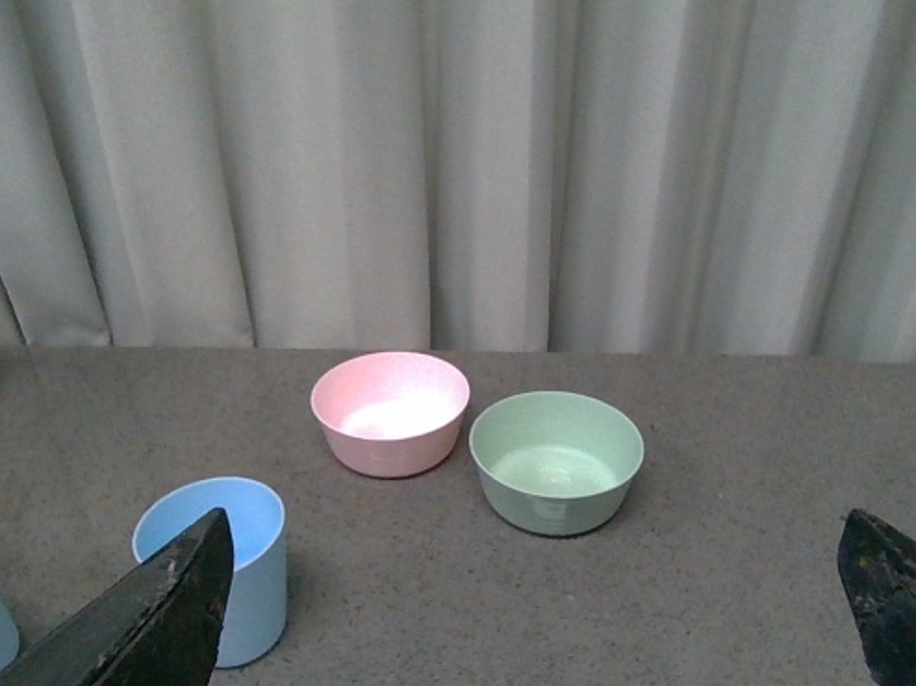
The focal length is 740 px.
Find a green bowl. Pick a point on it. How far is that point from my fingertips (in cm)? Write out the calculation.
Where the fingertips would meet: pixel (518, 529), depth ~ 10.0 cm
Green bowl: pixel (557, 455), depth ~ 56.5 cm
Forward = object depth - fingertip depth = 56.5 - 10.0 = 46.5 cm
Right of the fingertips ~ 6.6 cm
Down from the fingertips ~ 4.8 cm
Distance = sqrt(forward**2 + right**2 + down**2) = sqrt(46.5**2 + 6.6**2 + 4.8**2) = 47.2 cm
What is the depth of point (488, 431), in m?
0.541
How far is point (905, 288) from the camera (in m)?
0.680
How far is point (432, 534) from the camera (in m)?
0.498
